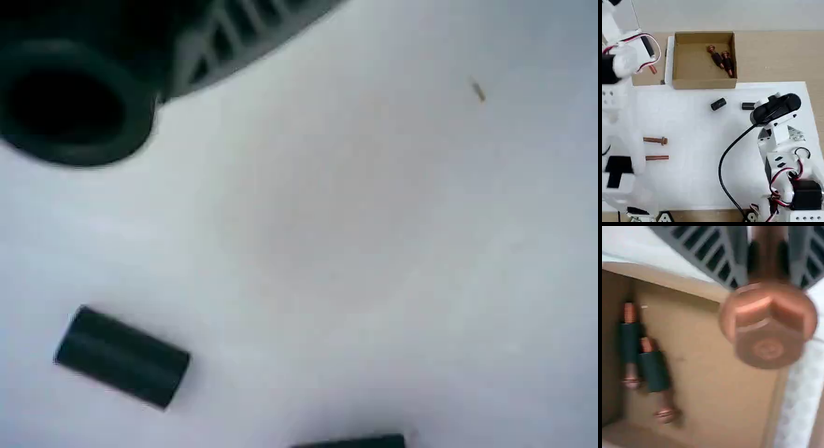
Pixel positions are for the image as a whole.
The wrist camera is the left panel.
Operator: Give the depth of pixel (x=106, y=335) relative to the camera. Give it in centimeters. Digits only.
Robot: 21.8
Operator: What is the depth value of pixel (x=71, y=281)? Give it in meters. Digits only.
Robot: 0.230
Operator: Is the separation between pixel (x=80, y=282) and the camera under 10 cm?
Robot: No
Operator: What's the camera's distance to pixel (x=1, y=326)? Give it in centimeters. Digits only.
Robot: 21.9
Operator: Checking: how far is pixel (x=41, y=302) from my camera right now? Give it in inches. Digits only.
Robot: 8.9
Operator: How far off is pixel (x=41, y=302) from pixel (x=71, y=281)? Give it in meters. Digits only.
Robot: 0.017
